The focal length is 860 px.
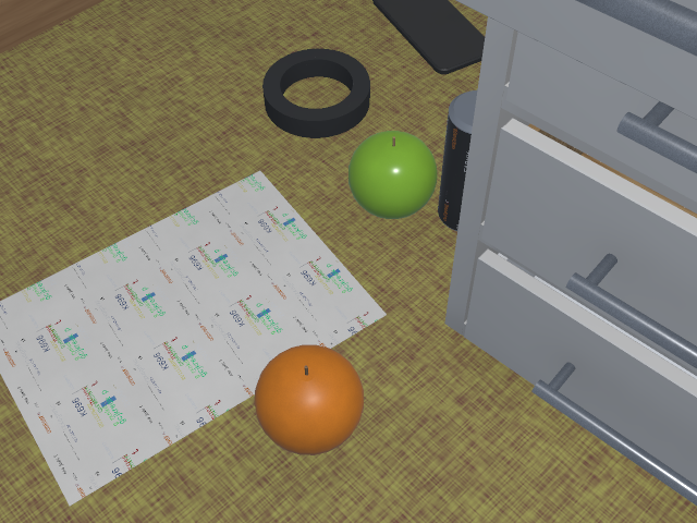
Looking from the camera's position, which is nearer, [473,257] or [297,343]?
[473,257]

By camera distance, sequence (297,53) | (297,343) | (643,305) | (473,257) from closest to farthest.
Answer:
(643,305) < (473,257) < (297,343) < (297,53)

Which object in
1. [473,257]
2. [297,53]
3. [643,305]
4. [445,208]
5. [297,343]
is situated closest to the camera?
[643,305]

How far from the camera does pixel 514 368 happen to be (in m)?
0.689

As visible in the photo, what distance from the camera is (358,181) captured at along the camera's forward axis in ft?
2.535

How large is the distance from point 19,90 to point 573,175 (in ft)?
2.162

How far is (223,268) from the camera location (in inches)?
30.80

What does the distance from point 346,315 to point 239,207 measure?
162mm

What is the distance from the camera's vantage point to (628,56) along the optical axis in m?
0.311

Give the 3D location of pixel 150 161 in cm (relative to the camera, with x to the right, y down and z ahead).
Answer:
(-19.8, -10.0, 86.4)

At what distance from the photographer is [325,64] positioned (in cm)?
92.3

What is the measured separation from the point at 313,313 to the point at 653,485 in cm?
30.6

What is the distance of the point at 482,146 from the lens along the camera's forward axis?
563mm

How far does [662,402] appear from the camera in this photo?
0.585 meters

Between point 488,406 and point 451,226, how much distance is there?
0.183 m

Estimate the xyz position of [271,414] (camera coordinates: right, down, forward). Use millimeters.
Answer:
(-56, 111, 627)

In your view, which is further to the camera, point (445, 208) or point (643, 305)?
point (445, 208)

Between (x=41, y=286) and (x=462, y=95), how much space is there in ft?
1.333

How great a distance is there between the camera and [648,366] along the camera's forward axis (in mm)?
571

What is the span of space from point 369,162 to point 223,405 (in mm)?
246

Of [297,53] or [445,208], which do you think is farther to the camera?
[297,53]

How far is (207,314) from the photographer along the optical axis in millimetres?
752

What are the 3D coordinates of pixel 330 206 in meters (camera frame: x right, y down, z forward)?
(-0.017, -0.053, 0.826)
